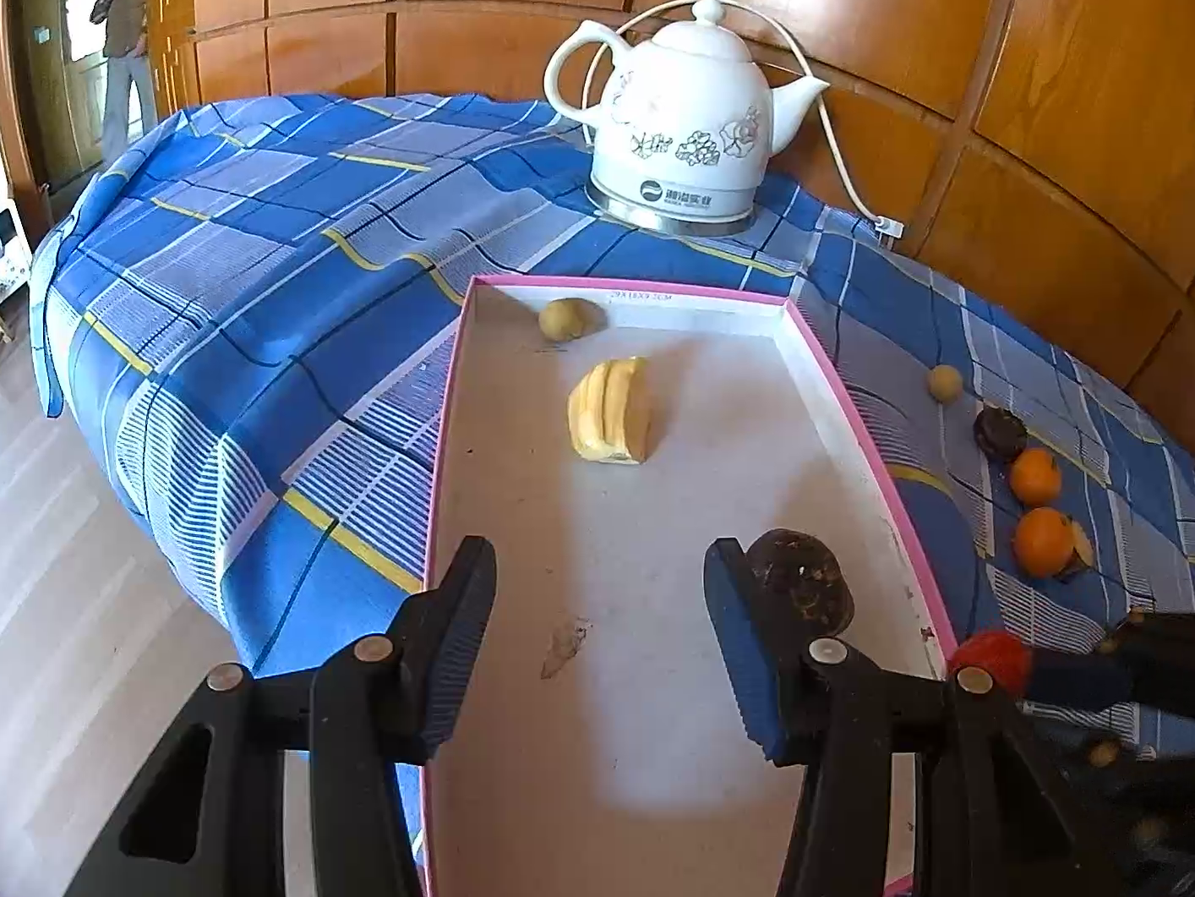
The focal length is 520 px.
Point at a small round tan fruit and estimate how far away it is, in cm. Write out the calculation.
Location: (566, 320)
Edge pixels: (538, 320), (592, 320)
Span in pixels = 592 - 538 = 54 px
Actual span: about 3.1 cm
Depth = focal length * actual span / span in pixels = 520 * 3.1 / 54 = 29.9 cm
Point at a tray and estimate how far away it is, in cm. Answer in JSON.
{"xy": [599, 782], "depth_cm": 13.6}
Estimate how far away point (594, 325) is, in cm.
29.0
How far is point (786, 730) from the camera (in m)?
0.062
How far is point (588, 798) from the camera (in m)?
0.132
